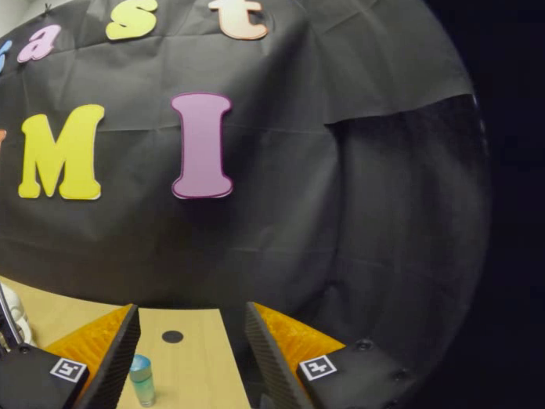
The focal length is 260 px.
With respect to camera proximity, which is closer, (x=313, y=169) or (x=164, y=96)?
(x=164, y=96)

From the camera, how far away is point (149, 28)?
0.566 meters

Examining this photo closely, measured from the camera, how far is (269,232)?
0.747 metres

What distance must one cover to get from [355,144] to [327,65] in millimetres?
357

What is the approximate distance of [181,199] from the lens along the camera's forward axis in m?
0.633

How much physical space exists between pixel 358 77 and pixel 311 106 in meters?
0.219

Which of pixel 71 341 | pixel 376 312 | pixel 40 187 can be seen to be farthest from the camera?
pixel 376 312

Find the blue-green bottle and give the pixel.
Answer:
(141, 380)

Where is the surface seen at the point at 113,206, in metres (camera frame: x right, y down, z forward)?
(-0.431, 0.010, 0.570)

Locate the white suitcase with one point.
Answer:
(16, 306)

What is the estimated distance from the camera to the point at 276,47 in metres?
0.697

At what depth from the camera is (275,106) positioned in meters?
0.728

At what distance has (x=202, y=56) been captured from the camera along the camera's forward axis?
24.79 inches

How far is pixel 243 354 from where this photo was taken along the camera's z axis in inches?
30.34

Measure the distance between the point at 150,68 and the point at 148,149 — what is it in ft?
1.041

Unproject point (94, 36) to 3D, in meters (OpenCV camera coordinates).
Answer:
(-0.576, -0.713, 0.508)

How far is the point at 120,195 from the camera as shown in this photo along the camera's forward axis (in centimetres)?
57.5

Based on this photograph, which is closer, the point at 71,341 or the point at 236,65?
the point at 71,341

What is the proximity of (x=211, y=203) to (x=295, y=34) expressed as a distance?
0.799 m
